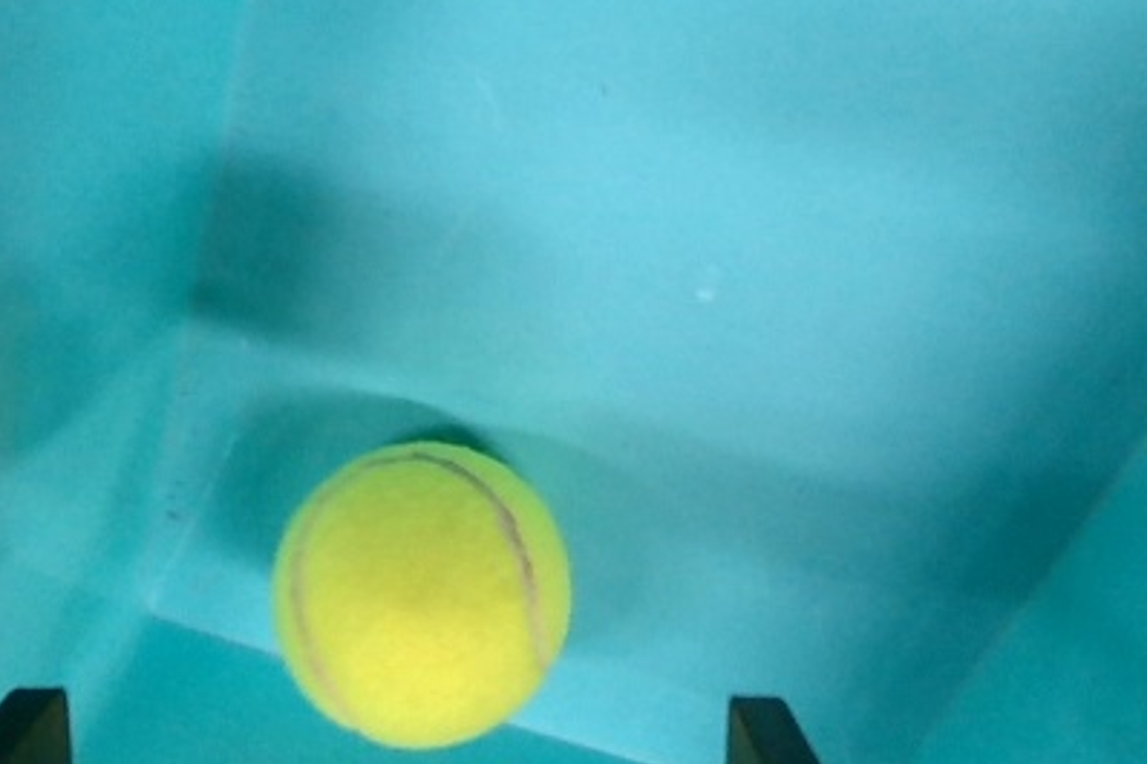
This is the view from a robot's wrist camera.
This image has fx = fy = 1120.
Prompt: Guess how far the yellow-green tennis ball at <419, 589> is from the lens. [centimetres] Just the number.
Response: 22.8

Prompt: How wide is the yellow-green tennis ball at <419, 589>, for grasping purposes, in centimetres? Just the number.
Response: 6.4

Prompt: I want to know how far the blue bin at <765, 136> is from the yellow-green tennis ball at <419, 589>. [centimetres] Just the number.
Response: 11.5

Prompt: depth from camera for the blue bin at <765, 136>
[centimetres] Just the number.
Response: 22.4

